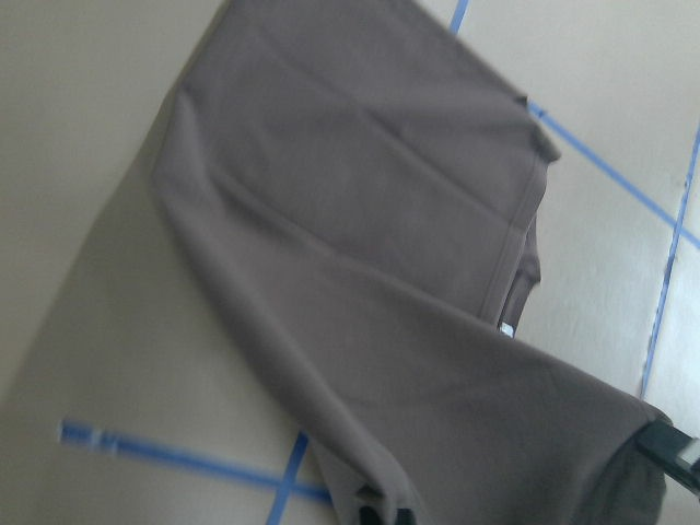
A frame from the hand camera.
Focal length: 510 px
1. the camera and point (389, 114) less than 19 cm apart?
No.
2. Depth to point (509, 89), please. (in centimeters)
50.2
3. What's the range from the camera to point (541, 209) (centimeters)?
52.0
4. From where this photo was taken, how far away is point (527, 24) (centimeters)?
51.9
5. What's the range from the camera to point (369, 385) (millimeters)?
408
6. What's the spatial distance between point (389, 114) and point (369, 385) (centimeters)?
22.8
